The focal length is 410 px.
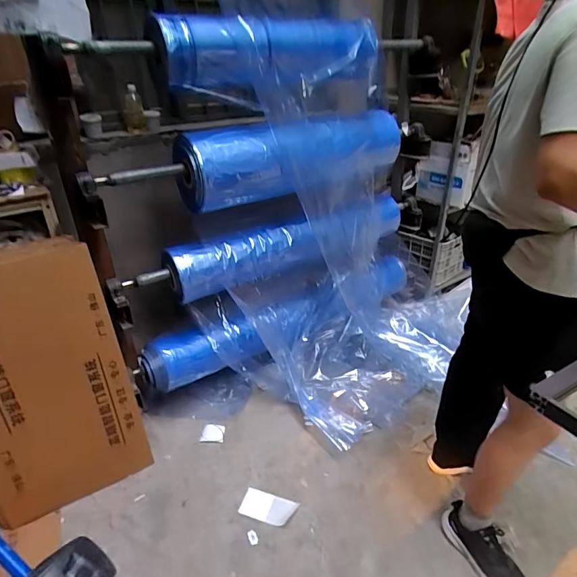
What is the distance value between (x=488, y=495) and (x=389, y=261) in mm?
1319

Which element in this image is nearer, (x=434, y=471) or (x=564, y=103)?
(x=564, y=103)

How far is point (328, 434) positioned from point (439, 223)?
4.788 ft

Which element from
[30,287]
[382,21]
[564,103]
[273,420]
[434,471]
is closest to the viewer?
[564,103]

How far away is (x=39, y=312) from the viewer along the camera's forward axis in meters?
1.284

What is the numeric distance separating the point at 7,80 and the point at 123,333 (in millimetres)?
925

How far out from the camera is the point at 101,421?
1485 millimetres

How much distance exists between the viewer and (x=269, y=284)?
6.401ft

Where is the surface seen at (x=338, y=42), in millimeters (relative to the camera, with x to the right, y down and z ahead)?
(207, -1011, 1692)

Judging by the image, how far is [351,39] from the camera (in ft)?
5.676

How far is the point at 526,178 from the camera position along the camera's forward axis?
3.003 feet

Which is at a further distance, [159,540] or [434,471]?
[434,471]

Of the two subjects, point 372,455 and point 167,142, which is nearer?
point 372,455

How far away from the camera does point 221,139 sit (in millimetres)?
1514

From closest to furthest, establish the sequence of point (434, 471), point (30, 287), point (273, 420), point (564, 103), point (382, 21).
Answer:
point (564, 103)
point (30, 287)
point (434, 471)
point (273, 420)
point (382, 21)

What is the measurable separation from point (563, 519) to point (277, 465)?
1018mm

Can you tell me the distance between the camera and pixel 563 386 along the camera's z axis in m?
0.760

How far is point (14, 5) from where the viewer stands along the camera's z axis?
44.69 inches

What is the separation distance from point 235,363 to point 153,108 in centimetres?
118.9

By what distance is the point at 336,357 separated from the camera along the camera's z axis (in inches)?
82.53

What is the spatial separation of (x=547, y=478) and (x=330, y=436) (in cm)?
85.2

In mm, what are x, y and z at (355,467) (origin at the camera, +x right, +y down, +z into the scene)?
(269, 723, 1663)

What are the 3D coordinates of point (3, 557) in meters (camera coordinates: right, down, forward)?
(-0.173, 0.163, 0.248)
